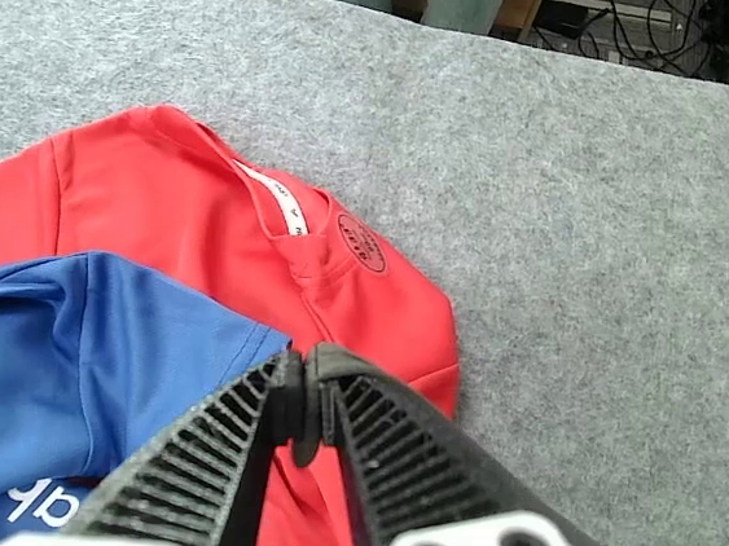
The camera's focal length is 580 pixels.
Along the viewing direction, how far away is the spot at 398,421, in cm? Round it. 11
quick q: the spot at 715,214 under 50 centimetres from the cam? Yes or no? Yes.
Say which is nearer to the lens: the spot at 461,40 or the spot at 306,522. spot at 306,522
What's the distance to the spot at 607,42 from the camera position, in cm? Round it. 111
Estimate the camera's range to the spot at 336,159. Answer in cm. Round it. 31
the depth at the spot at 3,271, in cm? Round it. 24
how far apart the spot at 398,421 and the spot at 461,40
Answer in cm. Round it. 28
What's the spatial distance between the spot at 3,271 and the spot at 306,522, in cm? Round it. 16
